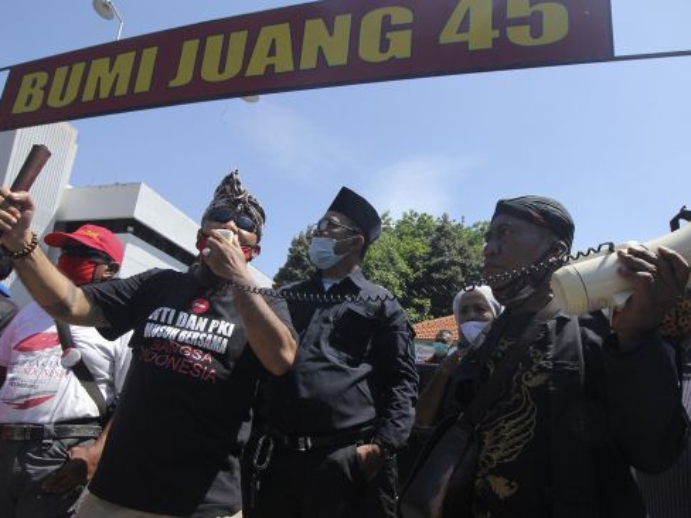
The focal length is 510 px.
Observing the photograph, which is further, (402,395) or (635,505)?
(402,395)

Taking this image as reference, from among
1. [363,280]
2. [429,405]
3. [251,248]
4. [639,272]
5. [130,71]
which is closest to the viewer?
[639,272]

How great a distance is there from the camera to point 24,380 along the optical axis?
8.37 ft

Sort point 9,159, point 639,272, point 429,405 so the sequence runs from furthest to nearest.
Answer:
point 9,159 > point 429,405 > point 639,272

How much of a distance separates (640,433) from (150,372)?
173cm

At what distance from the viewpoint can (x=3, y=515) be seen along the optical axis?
7.56 ft

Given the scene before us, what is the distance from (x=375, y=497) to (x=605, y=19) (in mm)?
3154

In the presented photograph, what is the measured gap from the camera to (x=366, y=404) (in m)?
2.72

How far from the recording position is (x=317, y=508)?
2430mm

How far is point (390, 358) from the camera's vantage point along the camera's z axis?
115 inches

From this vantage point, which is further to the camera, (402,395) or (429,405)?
(402,395)

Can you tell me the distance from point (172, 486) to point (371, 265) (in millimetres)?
23597

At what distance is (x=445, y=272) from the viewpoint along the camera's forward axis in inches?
1056

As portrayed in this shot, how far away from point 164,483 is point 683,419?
1.70 meters

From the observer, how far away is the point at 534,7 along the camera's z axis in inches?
133

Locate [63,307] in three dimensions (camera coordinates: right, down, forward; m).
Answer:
(-1.15, 0.20, 2.08)

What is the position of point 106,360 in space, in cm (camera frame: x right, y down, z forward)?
(-128, 54, 272)

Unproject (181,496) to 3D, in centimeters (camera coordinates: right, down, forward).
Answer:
(-61, 88, 190)

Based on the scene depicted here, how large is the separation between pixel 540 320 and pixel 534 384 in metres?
0.24

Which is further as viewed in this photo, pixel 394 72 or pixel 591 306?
pixel 394 72

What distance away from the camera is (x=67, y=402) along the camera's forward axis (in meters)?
2.52

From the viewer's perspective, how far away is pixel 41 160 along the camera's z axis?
1874mm

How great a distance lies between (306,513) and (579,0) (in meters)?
3.43
